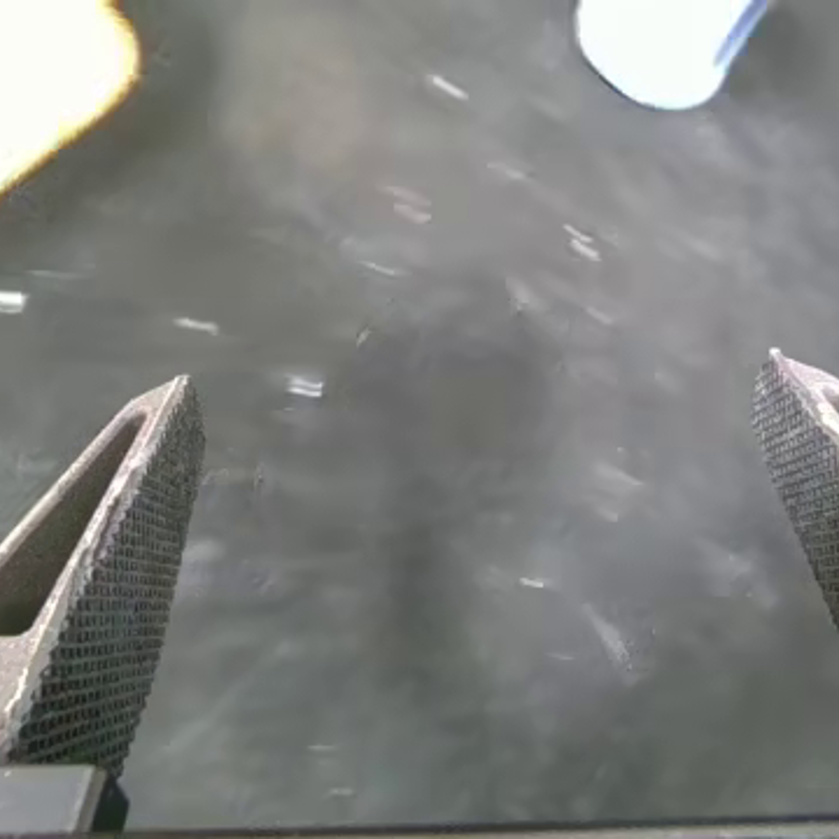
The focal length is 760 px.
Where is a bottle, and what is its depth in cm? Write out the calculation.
Position in the image: (665, 47)
Edges: (581, 54), (737, 54)
Span in pixels = 737 - 581 = 156 px
Physical span: about 5.3 cm
Depth = focal length * physical span / span in pixels = 760 * 5.3 / 156 = 25.8 cm
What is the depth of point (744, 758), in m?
0.204
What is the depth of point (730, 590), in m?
0.218
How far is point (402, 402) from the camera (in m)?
0.222
